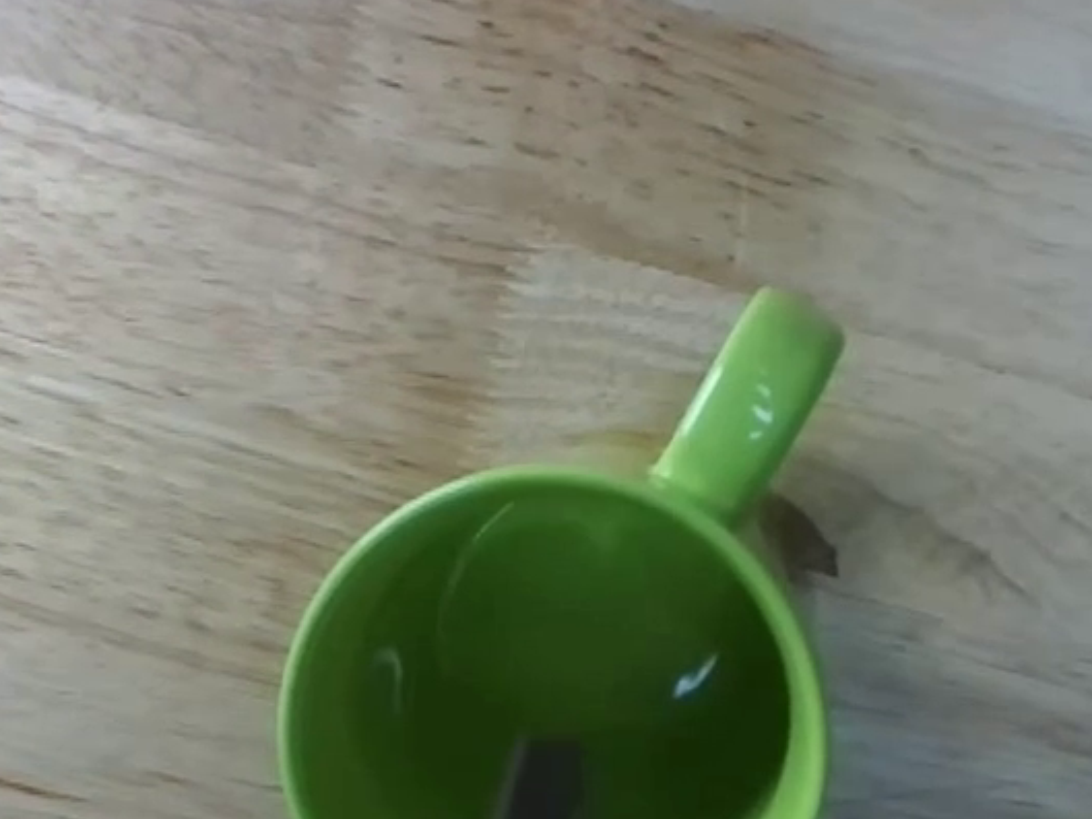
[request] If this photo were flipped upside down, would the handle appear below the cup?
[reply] yes
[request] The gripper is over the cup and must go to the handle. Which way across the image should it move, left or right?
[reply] right
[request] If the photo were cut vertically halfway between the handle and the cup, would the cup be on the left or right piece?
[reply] left
